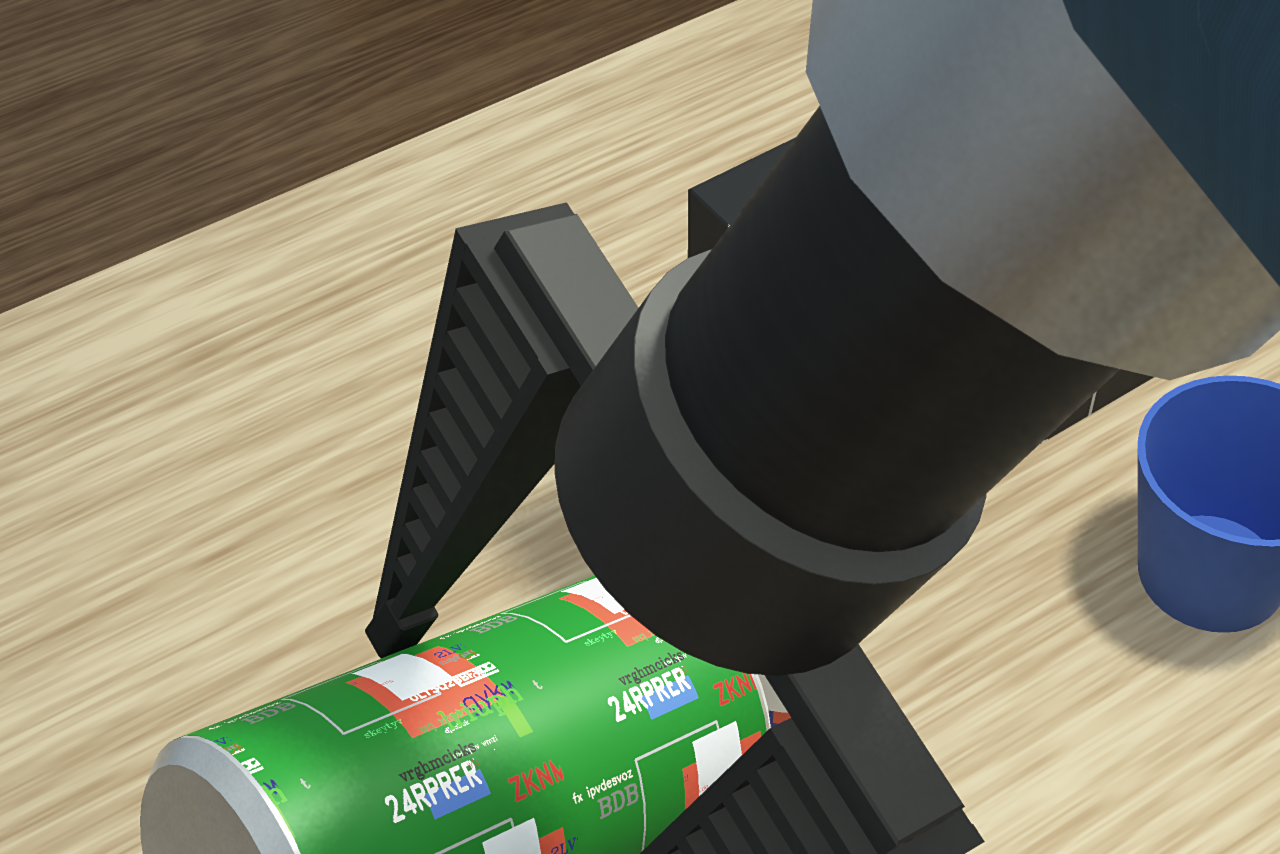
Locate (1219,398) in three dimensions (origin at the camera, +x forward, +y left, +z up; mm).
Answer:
(810, -237, 12)

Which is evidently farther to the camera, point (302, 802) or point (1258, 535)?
point (1258, 535)

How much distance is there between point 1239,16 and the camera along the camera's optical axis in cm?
17.4

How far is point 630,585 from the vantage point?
307mm

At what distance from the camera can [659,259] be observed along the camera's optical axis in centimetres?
96.3

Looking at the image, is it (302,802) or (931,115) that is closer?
(931,115)

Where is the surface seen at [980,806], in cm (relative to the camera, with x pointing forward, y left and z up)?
(76.5, -13.1, -14.6)

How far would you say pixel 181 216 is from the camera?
2.335 m

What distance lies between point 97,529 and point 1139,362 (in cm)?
68.9

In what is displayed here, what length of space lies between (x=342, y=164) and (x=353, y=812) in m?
2.082

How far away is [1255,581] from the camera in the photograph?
2.544 ft

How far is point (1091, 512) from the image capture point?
0.858 meters

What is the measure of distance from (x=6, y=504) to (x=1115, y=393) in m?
0.496

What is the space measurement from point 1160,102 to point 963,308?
0.190ft

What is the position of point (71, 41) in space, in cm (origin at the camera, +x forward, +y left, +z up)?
(255.2, 73.2, 49.6)

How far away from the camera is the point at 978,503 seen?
313 millimetres

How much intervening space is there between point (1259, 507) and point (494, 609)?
0.325 meters

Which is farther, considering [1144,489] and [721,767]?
[1144,489]

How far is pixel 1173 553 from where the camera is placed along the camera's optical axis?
783 mm

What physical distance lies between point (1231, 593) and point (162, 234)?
5.731 ft

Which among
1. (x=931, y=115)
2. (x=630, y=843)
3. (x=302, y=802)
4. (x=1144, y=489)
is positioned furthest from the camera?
(x=1144, y=489)

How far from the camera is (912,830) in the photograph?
0.311m

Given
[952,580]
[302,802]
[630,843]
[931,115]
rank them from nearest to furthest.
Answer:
[931,115] < [302,802] < [630,843] < [952,580]
